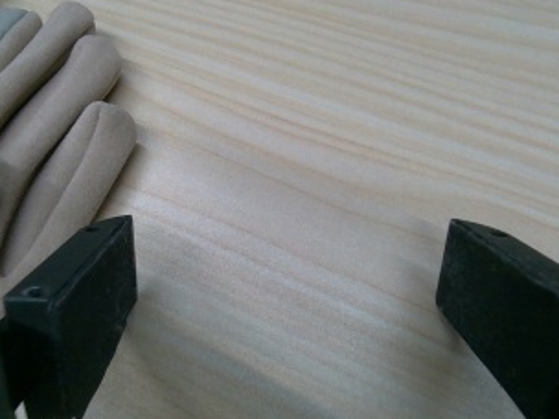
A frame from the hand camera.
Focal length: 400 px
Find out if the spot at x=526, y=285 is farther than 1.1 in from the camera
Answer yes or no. yes
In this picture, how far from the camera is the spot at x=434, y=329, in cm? 10.4 cm
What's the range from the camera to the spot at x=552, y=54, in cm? 15.6 cm
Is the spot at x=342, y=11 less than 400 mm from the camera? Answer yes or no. yes
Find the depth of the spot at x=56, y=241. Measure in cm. 10.0 cm
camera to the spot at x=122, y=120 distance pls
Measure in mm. 121 mm
